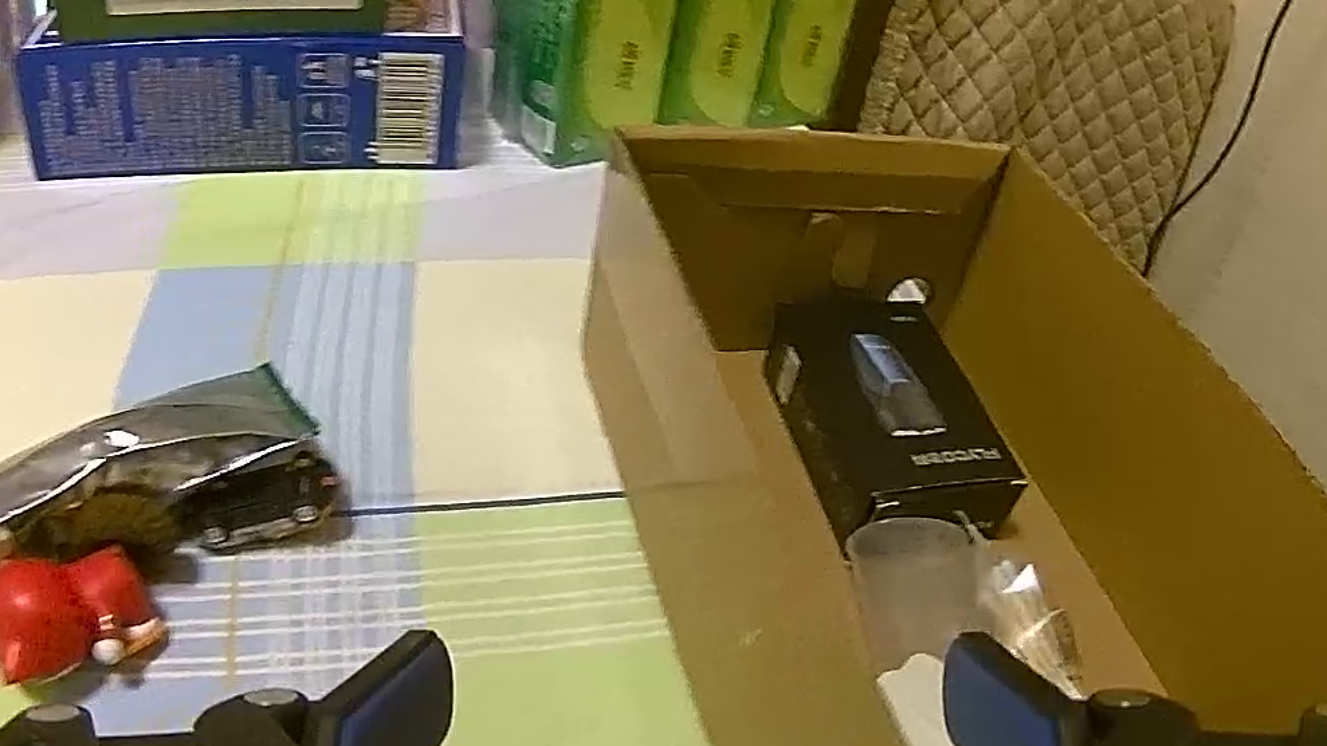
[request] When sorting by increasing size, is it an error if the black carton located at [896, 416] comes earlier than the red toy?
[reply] Yes.
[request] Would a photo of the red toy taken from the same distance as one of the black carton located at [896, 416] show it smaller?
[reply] Yes.
